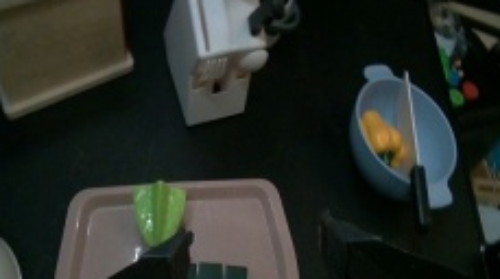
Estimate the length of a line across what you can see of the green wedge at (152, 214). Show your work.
Actual size ≈ 4.1 cm
Edge pixels: (136, 214), (182, 214)
Apparent size = 182 − 136 = 46 px
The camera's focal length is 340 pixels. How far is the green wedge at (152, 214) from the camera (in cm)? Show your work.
Depth = focal length × actual size ÷ apparent size = 340 × 4.1 ÷ 46 = 30.3 cm
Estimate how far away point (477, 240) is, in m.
0.400
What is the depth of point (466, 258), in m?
0.388
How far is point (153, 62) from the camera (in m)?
0.427
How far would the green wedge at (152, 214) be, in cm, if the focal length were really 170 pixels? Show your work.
Depth = focal length × actual size ÷ apparent size = 170 × 4.1 ÷ 46 = 15.2 cm
